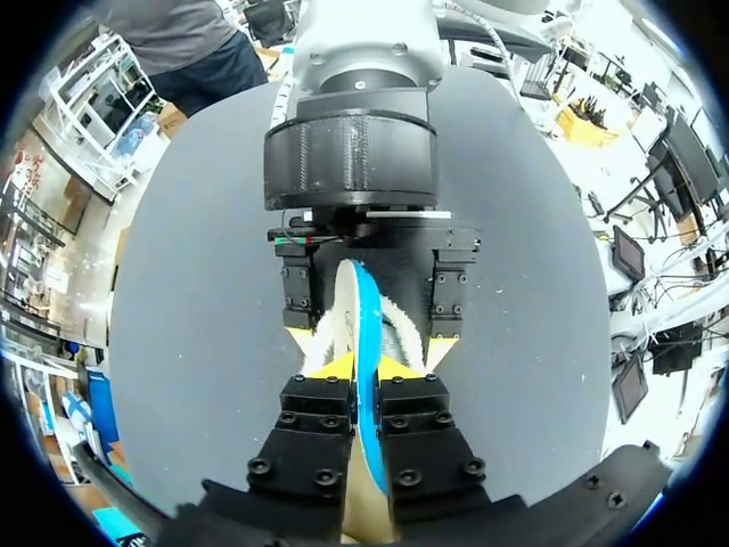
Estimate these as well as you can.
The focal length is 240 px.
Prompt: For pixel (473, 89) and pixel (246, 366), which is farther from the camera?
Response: pixel (473, 89)

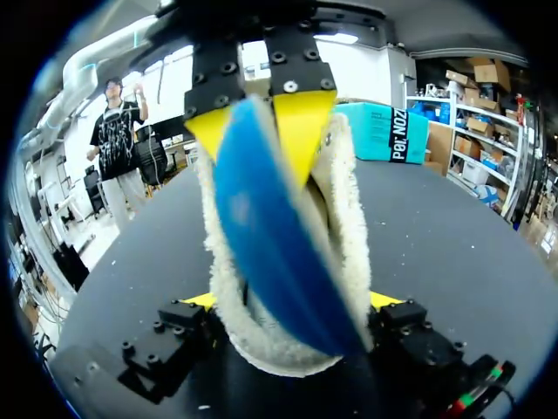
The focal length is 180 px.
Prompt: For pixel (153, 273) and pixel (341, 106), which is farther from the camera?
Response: pixel (341, 106)

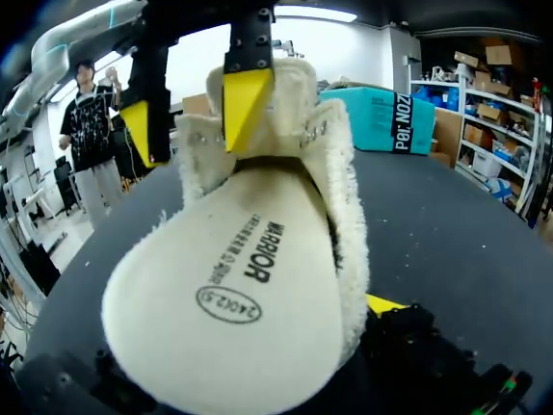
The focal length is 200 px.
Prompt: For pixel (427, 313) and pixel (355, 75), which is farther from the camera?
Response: pixel (355, 75)

